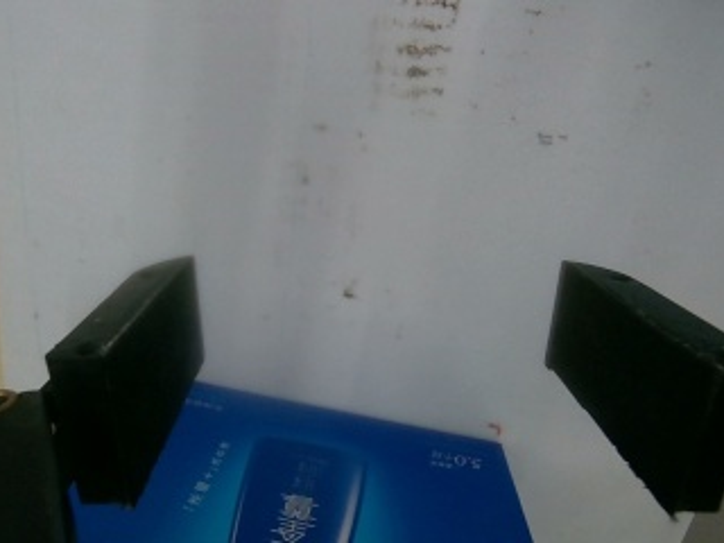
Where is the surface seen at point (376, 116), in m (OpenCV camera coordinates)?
(0.008, -0.088, 0.279)

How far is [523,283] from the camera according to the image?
0.304 m

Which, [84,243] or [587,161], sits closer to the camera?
[587,161]

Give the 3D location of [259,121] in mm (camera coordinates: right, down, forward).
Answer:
(-60, -88, 282)

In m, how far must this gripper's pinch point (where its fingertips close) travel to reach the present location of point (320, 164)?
0.190

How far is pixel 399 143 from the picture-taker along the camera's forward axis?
0.283 m

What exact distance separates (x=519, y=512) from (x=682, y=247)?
0.177m

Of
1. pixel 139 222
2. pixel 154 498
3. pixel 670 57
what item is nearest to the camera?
pixel 154 498

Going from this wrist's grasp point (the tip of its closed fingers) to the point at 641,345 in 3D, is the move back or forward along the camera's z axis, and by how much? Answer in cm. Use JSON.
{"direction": "back", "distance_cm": 3.0}

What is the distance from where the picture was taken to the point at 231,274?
0.310m

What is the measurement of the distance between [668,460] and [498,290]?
0.755ft

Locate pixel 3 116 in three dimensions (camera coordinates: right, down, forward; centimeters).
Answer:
(-22.2, -9.6, 28.6)

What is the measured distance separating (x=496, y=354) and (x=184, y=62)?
0.258 m

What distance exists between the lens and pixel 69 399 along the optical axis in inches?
2.68

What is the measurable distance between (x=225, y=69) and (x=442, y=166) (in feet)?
0.446

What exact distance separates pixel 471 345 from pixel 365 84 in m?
0.171

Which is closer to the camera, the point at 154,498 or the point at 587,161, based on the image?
the point at 154,498

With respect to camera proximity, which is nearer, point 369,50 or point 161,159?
point 369,50

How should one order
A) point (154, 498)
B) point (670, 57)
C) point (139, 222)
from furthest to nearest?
1. point (139, 222)
2. point (670, 57)
3. point (154, 498)

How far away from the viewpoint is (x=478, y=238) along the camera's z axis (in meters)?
0.297

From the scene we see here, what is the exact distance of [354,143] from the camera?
284 mm

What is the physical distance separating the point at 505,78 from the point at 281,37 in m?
0.124

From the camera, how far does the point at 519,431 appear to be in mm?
334

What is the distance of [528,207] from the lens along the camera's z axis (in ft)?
0.955

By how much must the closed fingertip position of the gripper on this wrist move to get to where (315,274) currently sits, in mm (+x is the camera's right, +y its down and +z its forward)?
(-31, -5, 194)

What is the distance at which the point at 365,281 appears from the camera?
30.8cm

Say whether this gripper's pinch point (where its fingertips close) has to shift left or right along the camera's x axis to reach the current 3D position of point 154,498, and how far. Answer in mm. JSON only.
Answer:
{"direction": "left", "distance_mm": 102}
